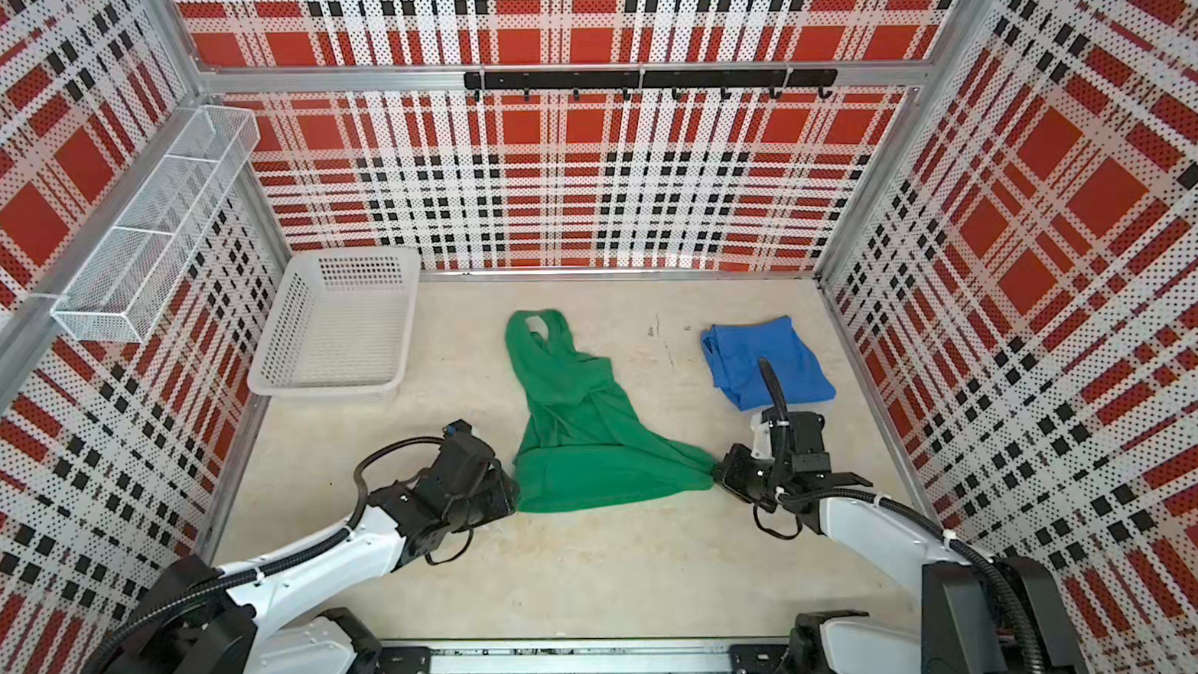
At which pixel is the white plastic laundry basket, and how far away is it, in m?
(339, 323), 1.152 m
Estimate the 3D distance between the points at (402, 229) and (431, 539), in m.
0.748
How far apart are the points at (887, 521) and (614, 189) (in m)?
0.769
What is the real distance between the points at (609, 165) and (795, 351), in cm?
50.3
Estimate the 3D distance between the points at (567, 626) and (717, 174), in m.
0.847
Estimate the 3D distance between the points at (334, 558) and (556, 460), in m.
0.457
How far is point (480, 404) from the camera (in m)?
1.028
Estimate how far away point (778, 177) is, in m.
1.096
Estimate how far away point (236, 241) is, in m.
1.068
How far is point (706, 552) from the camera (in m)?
0.862
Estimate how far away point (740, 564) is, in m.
0.852
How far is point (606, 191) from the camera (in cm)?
113.6
